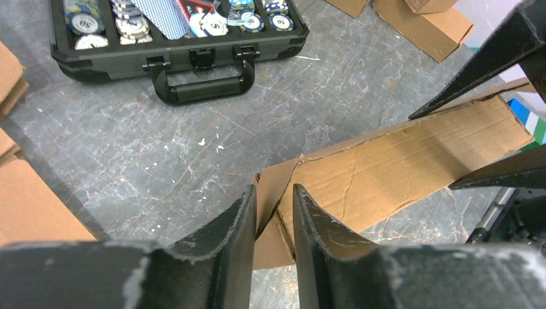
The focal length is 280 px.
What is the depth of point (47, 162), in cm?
31.9
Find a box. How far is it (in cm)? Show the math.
Location: (378, 172)
Endpoints: (375, 131), (403, 208)
Size in pixels = sqrt((403 - 375)^2 + (208 - 131)^2) = 82 px
Physical size ≈ 6.0 cm
Distance from the camera = focal length * physical size / size in pixels = 280 * 6.0 / 82 = 20.5 cm
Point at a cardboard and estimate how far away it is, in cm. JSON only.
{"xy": [37, 219], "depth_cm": 27.3}
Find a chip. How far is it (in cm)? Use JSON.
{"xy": [281, 22], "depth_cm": 42.3}
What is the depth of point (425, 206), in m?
0.418
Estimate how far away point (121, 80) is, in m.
0.380
